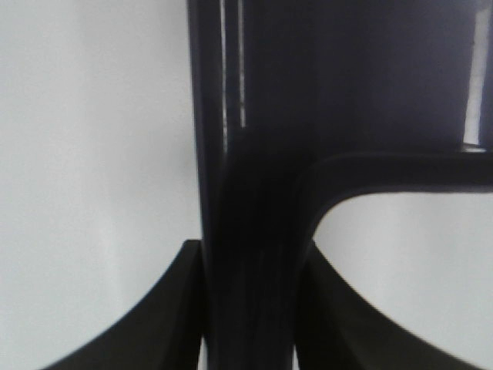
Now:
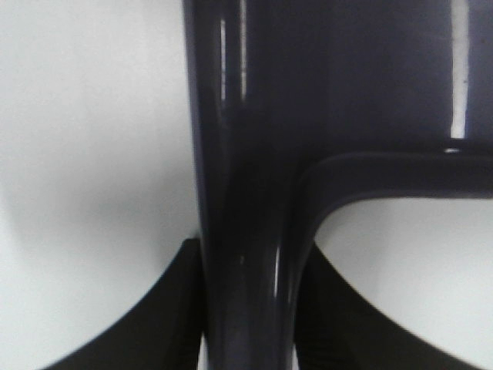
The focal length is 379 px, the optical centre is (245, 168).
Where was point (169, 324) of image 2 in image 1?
on the gripper
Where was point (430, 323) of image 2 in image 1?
[399, 279]
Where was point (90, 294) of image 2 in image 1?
hidden
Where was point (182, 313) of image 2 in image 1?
on the gripper
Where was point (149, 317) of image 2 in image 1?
on the gripper
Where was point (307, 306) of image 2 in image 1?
on the gripper
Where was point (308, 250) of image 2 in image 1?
on the gripper
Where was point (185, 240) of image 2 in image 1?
on the gripper
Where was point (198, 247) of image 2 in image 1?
on the gripper
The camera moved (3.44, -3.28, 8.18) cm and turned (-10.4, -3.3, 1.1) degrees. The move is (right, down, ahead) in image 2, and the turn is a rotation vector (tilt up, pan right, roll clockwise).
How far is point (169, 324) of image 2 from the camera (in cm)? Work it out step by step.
Same point in image 1: it moves with the camera, so can't triangulate
Estimated depth ≈ 7.4 cm
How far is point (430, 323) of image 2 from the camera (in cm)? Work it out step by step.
Same point in image 1: (399, 279)
Lens distortion: small
Without the rotation = (399, 279) rotated by (10.4, 3.3, -1.1) degrees = (421, 206)
Shift in y = 206 − 323 = -117 px
Pixels from centre = 206 − 168 = 38 px
Depth = (focal length × move down − pixels from centre × move ahead) ÷ shift = (379 × (-3.28) − 38 × 8.18) ÷ (-117) = (-1243.12 − 310.84) ÷ (-117) = -1553.96 ÷ (-117) = 13.3 cm
